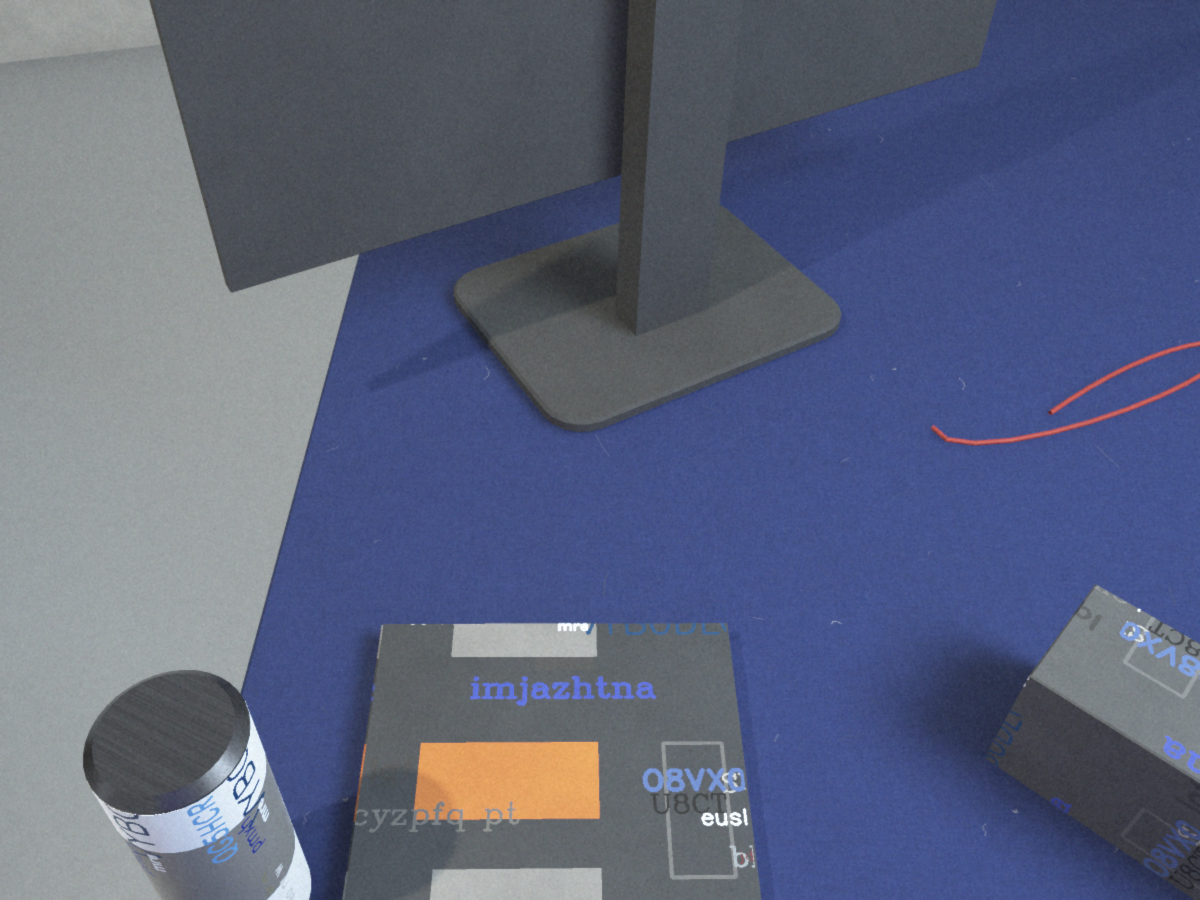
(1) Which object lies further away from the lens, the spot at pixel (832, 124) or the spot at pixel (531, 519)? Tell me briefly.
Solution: The more distant is the spot at pixel (832, 124).
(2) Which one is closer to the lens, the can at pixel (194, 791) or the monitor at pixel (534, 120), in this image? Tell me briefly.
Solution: The can is closer to the camera.
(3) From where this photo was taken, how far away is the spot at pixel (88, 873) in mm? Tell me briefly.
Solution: 1377 mm, roughly.
